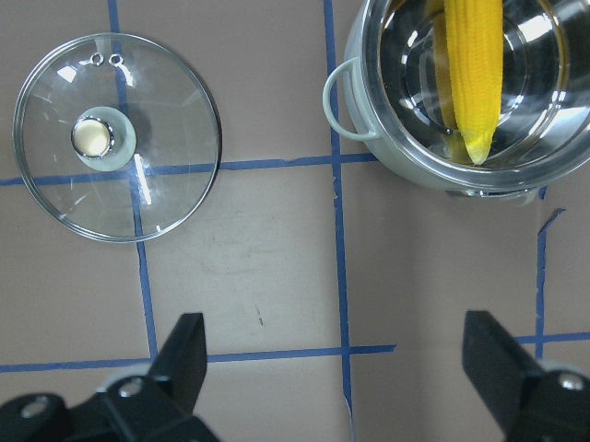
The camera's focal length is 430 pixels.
- What's the distance from my viewpoint to the surface at x=135, y=264?
[A] 0.516 meters
[B] 0.257 meters
- A
- What's the distance from my viewpoint to the surface at x=41, y=336?
[A] 0.530 meters
[B] 1.232 meters
[C] 0.808 meters
[D] 0.347 meters
- A
- What's the distance from my viewpoint to the surface at x=309, y=191?
[A] 0.882 meters
[B] 0.502 meters
- B
- What's the distance from my viewpoint to the surface at x=388, y=298?
[A] 0.227 meters
[B] 0.520 meters
[C] 0.150 meters
[D] 0.344 meters
- B
- What's the distance from my viewpoint to the surface at x=177, y=91?
[A] 0.693 meters
[B] 0.341 meters
[C] 0.239 meters
[D] 0.486 meters
- D
- What's the distance from my viewpoint to the surface at x=446, y=178?
[A] 0.372 meters
[B] 0.176 meters
- A
- What's the distance from my viewpoint to the surface at x=202, y=147?
[A] 0.190 meters
[B] 0.494 meters
[C] 0.306 meters
- B
